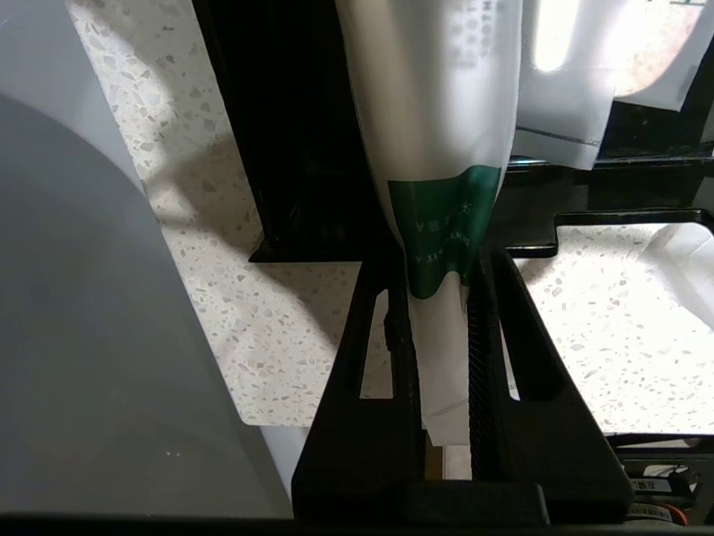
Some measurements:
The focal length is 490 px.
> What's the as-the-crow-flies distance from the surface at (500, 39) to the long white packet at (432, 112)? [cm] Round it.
Roughly 2 centimetres.
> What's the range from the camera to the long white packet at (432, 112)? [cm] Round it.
About 10 centimetres.
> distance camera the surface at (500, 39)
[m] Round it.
Approximately 0.09 metres.
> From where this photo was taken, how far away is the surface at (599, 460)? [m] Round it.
The surface at (599, 460) sits about 0.07 metres away.
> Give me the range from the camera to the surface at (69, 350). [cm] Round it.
Depth: 122 centimetres.
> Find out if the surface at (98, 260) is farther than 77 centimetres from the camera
yes
